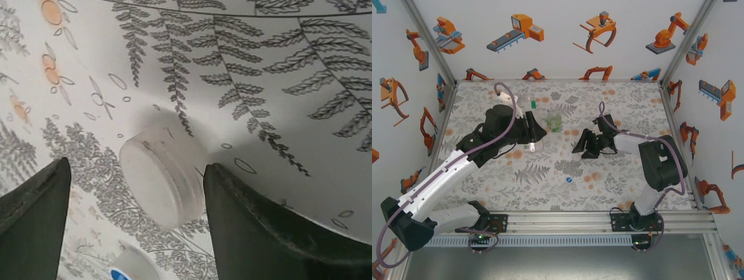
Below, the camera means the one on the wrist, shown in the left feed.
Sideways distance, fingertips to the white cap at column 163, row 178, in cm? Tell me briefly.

That's 0.9 centimetres to the right.

